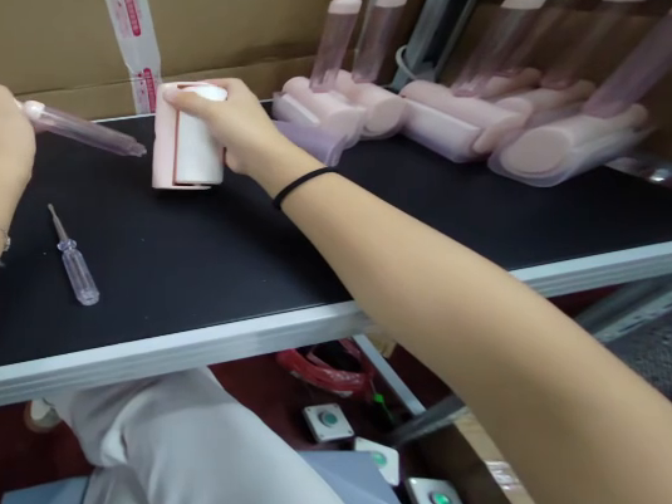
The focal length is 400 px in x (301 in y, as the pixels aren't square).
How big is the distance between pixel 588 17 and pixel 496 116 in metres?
0.14

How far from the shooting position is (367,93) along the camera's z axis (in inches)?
16.64

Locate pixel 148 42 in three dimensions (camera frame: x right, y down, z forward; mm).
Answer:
(-185, -311, 375)

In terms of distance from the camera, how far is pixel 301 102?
16.24 inches

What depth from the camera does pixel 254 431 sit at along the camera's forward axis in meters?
0.41

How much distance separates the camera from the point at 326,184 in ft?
0.89

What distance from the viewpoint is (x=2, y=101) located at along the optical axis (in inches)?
7.32

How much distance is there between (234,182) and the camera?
1.153 feet

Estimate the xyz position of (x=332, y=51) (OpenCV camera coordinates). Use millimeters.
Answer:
(6, -239, 368)

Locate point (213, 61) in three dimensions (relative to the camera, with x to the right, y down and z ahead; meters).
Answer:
(-0.126, -0.304, 0.440)

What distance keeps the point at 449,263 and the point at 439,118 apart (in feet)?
0.82

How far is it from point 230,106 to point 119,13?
0.25 m

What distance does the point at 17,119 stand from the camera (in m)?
0.19

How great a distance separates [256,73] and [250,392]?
996 mm

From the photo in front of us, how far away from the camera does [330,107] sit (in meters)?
0.39

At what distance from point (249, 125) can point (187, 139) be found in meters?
0.06

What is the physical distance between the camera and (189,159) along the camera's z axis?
296 mm

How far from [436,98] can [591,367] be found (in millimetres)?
317
